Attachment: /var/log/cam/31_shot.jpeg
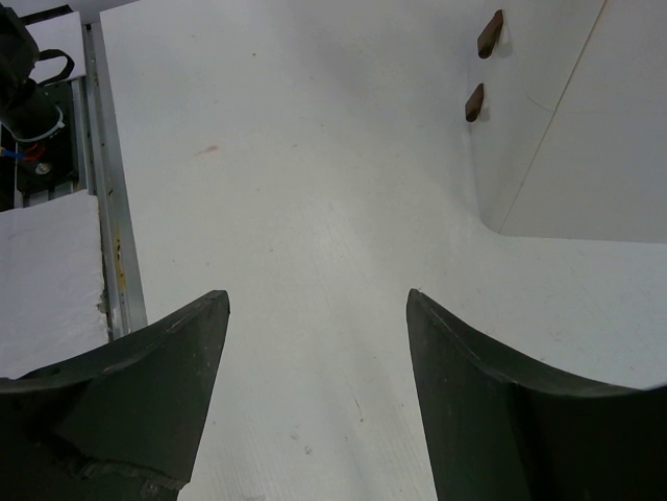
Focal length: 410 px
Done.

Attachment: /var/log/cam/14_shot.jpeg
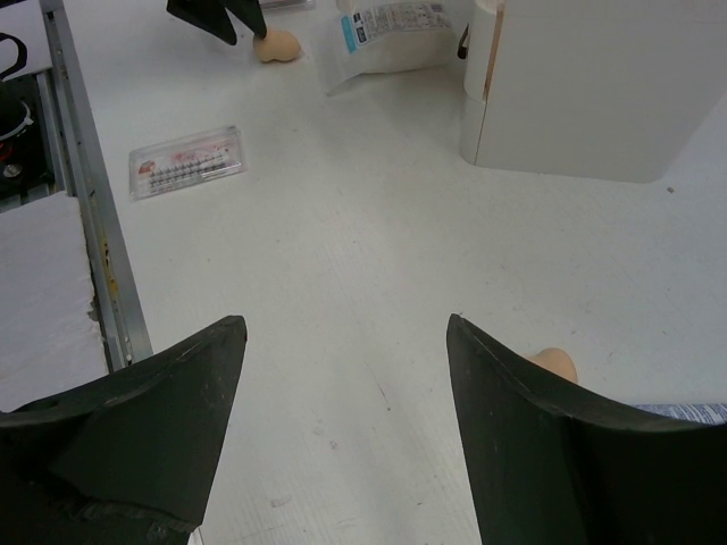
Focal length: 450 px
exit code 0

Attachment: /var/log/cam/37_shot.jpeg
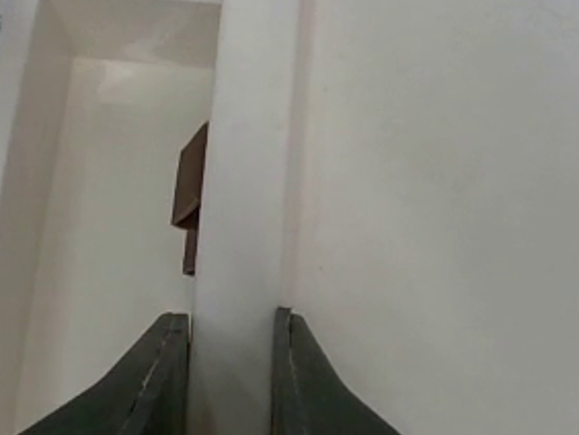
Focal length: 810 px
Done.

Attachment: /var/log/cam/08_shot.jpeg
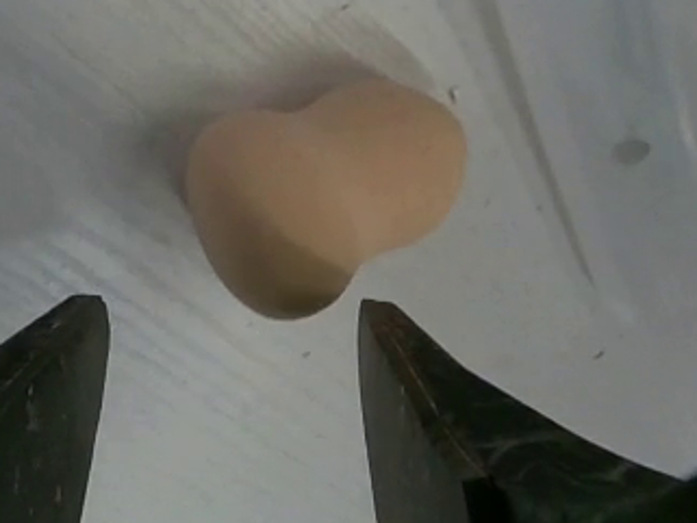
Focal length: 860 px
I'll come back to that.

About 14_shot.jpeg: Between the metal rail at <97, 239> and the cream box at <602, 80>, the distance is 47.3 centimeters.
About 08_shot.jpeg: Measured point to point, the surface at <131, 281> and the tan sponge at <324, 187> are 5.2 centimeters apart.
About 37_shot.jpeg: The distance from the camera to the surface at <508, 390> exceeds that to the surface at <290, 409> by 7.2 centimeters.
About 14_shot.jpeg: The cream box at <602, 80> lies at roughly 33.4 centimeters from the camera.
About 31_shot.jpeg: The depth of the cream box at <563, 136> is 28.7 centimeters.
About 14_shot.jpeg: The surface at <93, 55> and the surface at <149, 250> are 35.2 centimeters apart.
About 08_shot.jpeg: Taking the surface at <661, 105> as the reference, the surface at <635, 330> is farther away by 6.6 centimeters.
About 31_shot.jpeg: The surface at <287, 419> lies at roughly 33.3 centimeters from the camera.
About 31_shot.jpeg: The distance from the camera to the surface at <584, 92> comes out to 25.6 centimeters.
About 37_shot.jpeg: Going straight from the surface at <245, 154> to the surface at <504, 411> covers 7.8 centimeters.
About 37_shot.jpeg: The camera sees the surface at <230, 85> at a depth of 15.4 centimeters.
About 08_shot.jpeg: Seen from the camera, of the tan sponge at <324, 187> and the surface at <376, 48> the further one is the surface at <376, 48>.
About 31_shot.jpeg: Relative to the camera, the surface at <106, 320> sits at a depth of 39.4 centimeters.
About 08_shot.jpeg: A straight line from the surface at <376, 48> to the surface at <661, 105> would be 5.8 centimeters long.
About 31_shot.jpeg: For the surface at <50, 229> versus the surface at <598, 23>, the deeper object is the surface at <50, 229>.
